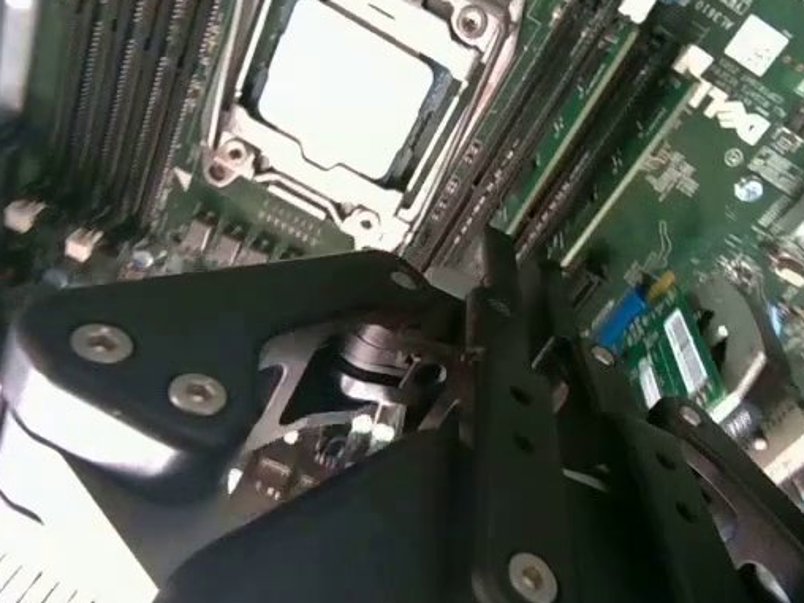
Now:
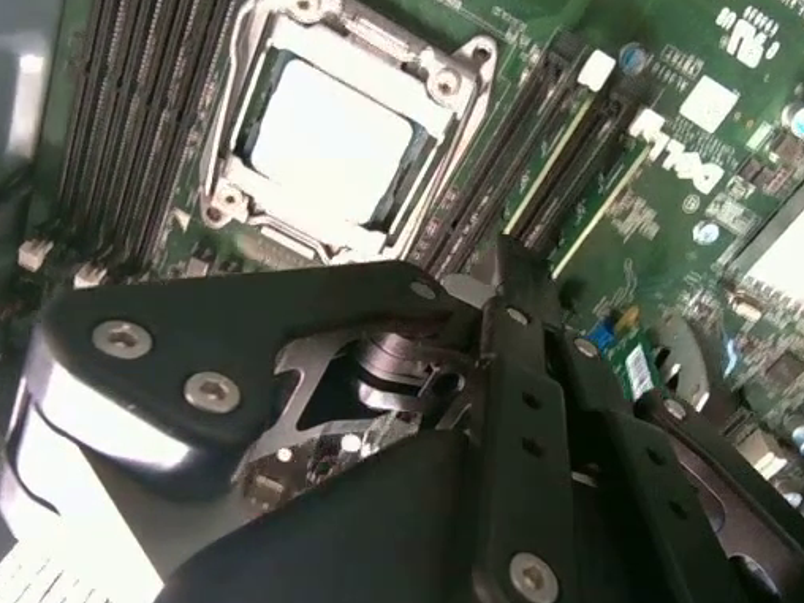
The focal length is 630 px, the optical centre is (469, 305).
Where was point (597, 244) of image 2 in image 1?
[629, 204]
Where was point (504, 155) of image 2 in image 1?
[532, 104]
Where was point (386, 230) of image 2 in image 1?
[404, 188]
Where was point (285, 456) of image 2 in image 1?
[293, 439]
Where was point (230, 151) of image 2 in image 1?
[235, 100]
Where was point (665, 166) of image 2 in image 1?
[707, 114]
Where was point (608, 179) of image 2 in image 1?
[647, 127]
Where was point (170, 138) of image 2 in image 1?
[169, 87]
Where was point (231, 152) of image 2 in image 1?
[236, 101]
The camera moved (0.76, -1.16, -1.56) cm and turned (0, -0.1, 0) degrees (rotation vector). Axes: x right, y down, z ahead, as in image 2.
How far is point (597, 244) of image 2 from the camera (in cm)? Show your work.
Same point in image 1: (629, 204)
Lens distortion: small
Without the rotation = (629, 204) rotated by (0, 0.1, 0) degrees = (630, 204)
Shift in y = 204 - 244 = -40 px
Pixels from centre = 204 - 305 = -101 px
Depth = (focal length * move down - pixels from centre * move ahead) / shift = (630 * (-1.16) - (-101) * (-1.56)) / (-40) = (-730.8 - 157.56) / (-40) = -888.36 / (-40) = 22.2 cm
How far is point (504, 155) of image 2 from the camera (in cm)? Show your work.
Same point in image 1: (532, 104)
Lens distortion: small
Without the rotation = (532, 104) rotated by (0, 0.1, 0) degrees = (533, 104)
Shift in y = 104 - 155 = -51 px
Pixels from centre = 104 - 305 = -201 px
Depth = (focal length * move down - pixels from centre * move ahead) / shift = (630 * (-1.16) - (-201) * (-1.56)) / (-51) = (-730.8 - 313.56) / (-51) = -1044.36 / (-51) = 20.5 cm
